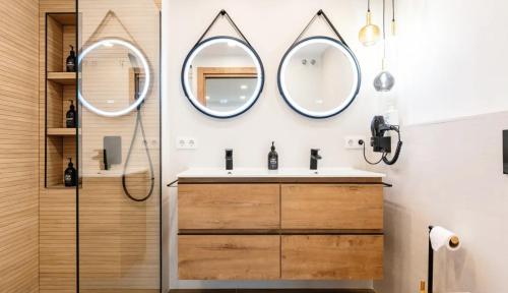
Measure how far the wooden shelving unit at (59, 96) and the cabinet drawer at (229, 257) are from each other. (in centimeters) Just the number. 160
How long is the wooden vanity cabinet at (279, 229), as best you can tell in centimeters? Just the number. 109
From this vantage point, how far off is the toilet paper roll at (444, 239) in centimeters? Just the number. 130
12 cm of clearance, enough for the toilet paper roll at (444, 239)? Write 1 for yes and 0 for no. 1
